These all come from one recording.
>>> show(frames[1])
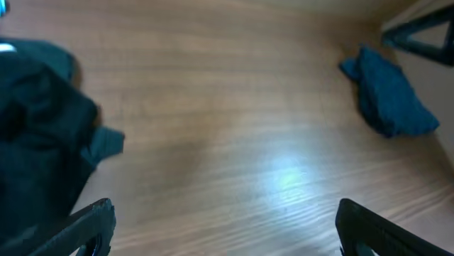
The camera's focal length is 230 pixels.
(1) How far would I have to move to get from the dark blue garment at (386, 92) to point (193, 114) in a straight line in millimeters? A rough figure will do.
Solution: About 552 millimetres apart.
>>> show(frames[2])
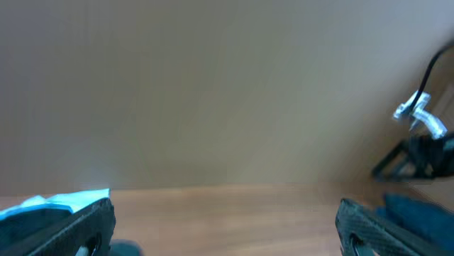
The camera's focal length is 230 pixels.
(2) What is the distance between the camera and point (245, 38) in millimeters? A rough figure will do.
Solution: I'd say 550 millimetres.
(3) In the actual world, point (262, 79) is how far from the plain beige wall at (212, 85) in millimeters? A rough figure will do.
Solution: My estimate is 138 millimetres.
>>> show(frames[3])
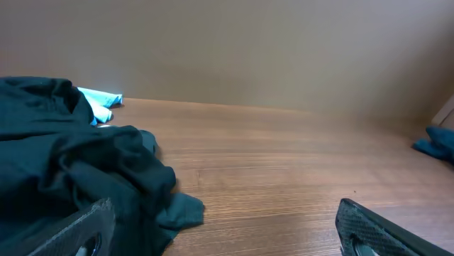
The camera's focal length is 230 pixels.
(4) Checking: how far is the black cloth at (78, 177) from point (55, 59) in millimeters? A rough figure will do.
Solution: 438 millimetres or so.
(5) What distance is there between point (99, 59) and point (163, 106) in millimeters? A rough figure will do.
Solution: That's roughly 174 millimetres.
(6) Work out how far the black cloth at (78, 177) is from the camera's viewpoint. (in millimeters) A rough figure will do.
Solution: The depth is 198 millimetres.
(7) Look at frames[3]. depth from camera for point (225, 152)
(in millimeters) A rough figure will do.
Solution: It's roughly 444 millimetres from the lens.
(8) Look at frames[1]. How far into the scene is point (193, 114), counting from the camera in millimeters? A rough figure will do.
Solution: The camera is 448 millimetres from point (193, 114).
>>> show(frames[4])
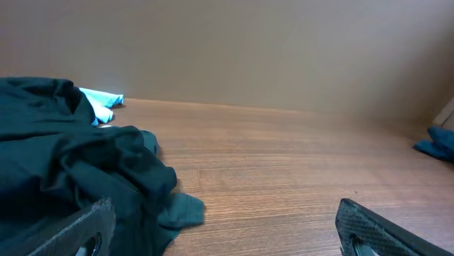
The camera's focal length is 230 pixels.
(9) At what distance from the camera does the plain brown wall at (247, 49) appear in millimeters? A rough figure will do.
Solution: Roughly 583 millimetres.
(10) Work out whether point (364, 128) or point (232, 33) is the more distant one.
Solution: It would be point (364, 128).
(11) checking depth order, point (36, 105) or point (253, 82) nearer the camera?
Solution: Point (36, 105) is closest.
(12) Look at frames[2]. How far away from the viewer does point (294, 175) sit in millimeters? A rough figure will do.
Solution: Depth: 817 millimetres.
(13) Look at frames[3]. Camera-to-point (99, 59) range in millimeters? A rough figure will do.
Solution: The camera is 522 millimetres from point (99, 59).
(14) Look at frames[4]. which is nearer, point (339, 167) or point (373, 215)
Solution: That would be point (373, 215).
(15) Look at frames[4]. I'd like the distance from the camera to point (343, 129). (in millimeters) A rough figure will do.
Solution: 657 millimetres from the camera.
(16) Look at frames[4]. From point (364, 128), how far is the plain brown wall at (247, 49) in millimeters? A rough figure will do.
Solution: Close to 428 millimetres.
